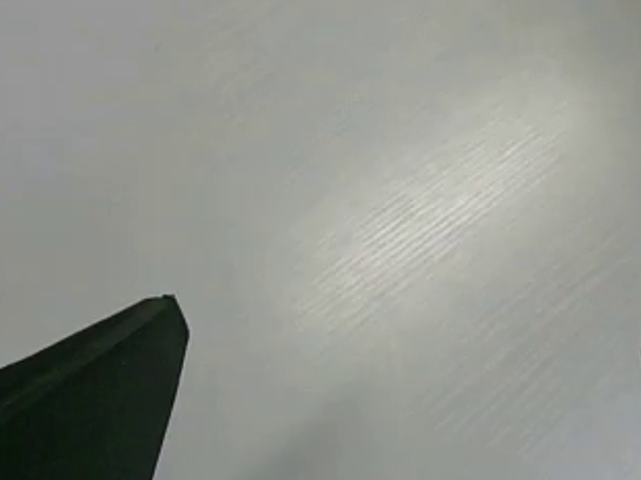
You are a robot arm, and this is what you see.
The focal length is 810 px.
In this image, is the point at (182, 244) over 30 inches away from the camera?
No.
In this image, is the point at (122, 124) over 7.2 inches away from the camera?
Yes.
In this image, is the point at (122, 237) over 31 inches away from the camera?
No.
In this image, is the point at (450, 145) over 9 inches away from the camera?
Yes.
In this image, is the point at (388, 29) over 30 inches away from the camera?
No.
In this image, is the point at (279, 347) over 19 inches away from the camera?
No.
